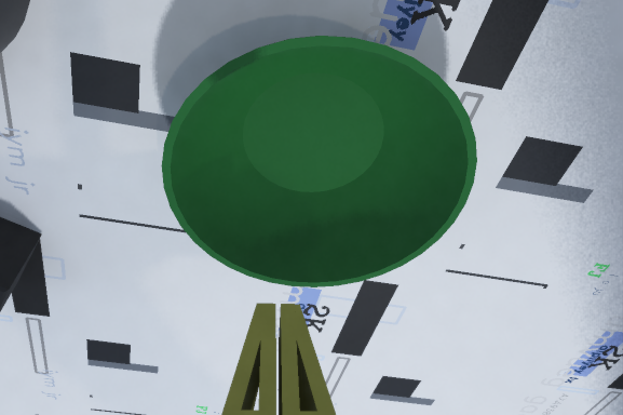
I need to move sideways to line up with the bowl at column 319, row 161, and the move is 1.8 cm right.
Compared with the fingertips, the point at column 527, row 86 sits off to the side by 9.8 cm right.
The side of the gripper that the point at column 622, row 360 is on is the right.
Measured from the camera, the bowl is 20.0 cm away.
Seen from the camera, the point at column 527, row 86 lies at a depth of 18.3 cm.
The forward offset of the point at column 622, row 360 from the gripper's fingertips along the gripper's axis is 9.9 cm.
